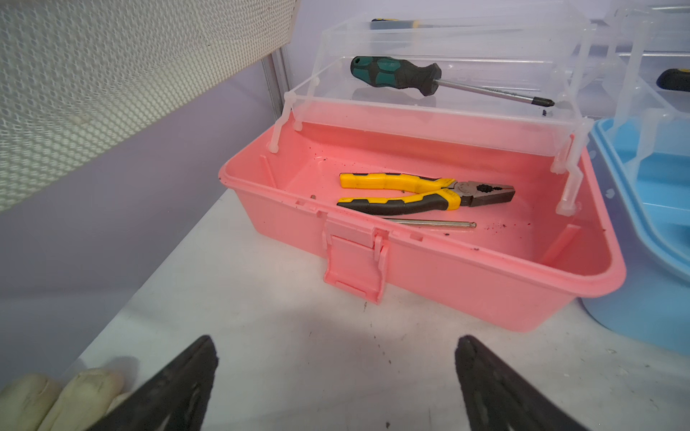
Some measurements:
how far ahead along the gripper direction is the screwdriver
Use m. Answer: 0.246 meters
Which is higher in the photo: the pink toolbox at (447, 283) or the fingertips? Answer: the pink toolbox at (447, 283)
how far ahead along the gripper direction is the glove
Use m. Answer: 0.027 meters
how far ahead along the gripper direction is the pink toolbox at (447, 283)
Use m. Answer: 0.055 meters
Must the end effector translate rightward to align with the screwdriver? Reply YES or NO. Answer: YES
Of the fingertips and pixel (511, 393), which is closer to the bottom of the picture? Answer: pixel (511, 393)
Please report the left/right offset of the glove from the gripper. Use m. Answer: 0.186 meters to the left
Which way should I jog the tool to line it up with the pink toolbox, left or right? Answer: right
